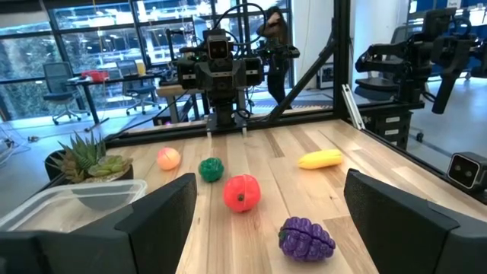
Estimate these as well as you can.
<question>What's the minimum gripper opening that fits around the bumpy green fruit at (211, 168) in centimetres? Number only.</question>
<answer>4.7</answer>
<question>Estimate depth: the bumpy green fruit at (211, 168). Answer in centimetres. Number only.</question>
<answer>47.9</answer>
